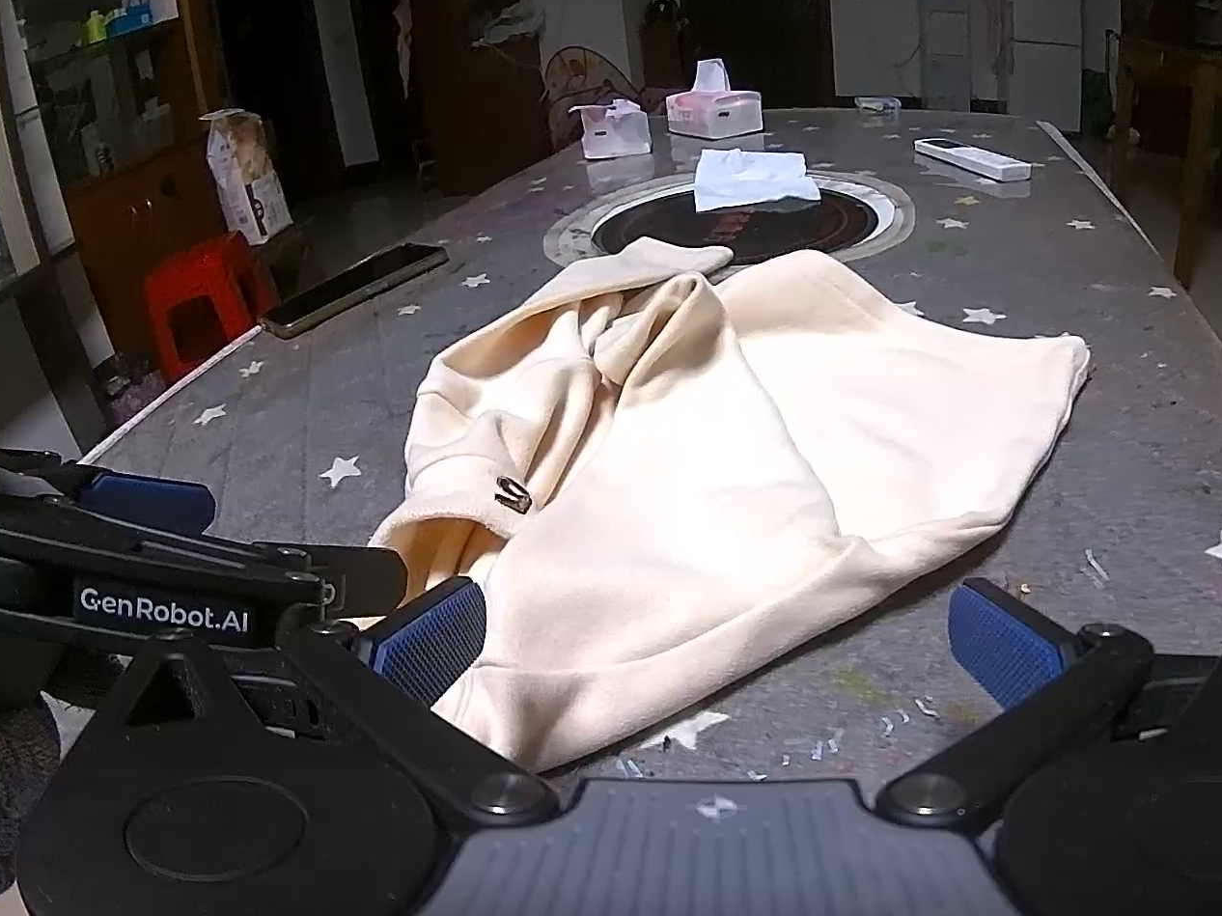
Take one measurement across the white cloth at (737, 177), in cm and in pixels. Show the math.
Physical size ≈ 11.3 cm
Edge pixels: (694, 181), (805, 171)
Size in the image = sqrt((805 - 694)^2 + (181 - 171)^2) = 111 px
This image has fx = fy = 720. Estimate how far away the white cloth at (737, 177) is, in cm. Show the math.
Depth = focal length * physical size / size in the image = 720 * 11.3 / 111 = 73.3 cm
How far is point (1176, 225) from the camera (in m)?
2.500
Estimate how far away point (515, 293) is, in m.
0.492
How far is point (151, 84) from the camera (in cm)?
170.9
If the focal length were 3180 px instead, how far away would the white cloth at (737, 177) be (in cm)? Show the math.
Depth = focal length * physical size / size in the image = 3180 * 11.3 / 111 = 323.7 cm
